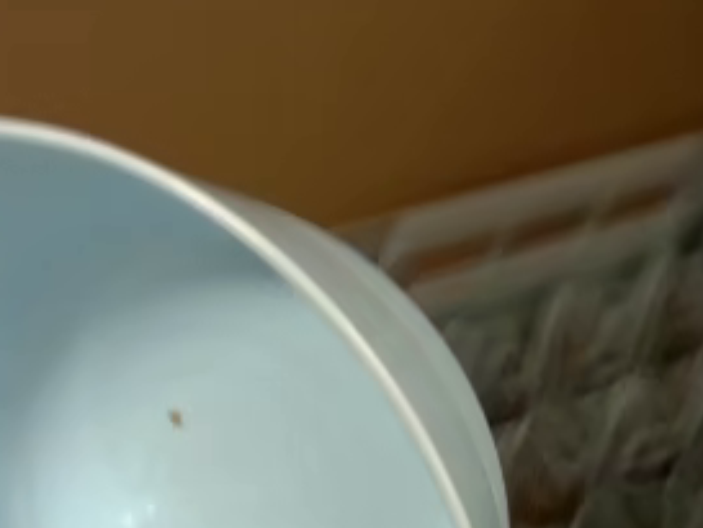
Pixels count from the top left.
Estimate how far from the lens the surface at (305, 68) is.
About 41.2 centimetres
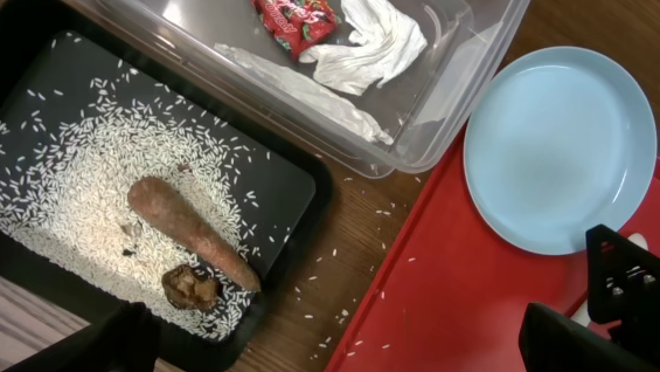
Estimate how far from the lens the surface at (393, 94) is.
About 33.7 centimetres
